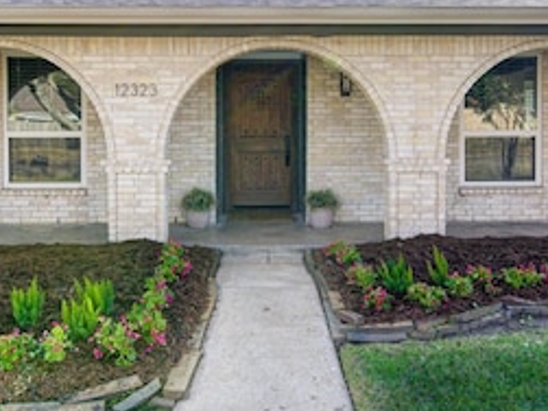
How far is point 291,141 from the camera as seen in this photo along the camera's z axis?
919 centimetres

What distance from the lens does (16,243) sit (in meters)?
7.42

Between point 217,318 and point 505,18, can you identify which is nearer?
point 217,318

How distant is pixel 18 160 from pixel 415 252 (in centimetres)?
575

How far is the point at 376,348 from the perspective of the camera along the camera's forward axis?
469cm

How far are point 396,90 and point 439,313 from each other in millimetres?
3093

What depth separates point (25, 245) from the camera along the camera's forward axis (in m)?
7.01

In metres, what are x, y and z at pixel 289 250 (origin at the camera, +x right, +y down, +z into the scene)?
(0.17, 0.50, 7.38)

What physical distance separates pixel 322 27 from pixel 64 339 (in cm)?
450

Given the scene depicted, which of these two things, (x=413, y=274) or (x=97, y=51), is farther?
(x=97, y=51)

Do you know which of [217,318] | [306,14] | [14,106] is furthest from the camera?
[14,106]

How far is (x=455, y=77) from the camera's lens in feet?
23.6

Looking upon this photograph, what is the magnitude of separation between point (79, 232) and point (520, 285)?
557cm

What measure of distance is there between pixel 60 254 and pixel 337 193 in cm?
409

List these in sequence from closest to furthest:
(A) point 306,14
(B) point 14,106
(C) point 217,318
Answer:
(C) point 217,318
(A) point 306,14
(B) point 14,106

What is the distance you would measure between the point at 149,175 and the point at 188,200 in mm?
1399

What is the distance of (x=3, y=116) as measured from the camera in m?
8.37

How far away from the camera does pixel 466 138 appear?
29.2ft

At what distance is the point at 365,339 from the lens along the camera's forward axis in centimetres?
485

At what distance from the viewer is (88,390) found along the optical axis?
12.7 ft

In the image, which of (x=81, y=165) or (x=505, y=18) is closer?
(x=505, y=18)

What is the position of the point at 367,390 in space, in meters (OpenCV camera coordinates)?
(0.60, 1.17, 4.08)

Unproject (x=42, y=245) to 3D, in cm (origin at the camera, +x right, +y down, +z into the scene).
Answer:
(-270, 43, 694)
